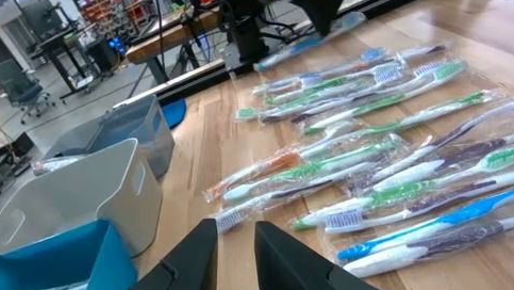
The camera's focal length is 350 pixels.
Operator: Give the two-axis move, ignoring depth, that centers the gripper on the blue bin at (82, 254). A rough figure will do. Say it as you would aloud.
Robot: left: fourteen centimetres and down: fourteen centimetres
